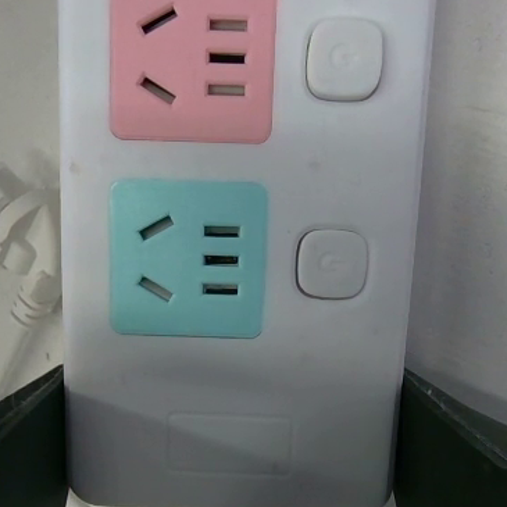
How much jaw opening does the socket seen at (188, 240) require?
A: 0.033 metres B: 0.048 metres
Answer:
A
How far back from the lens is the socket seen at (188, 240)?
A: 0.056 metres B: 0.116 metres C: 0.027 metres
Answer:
B
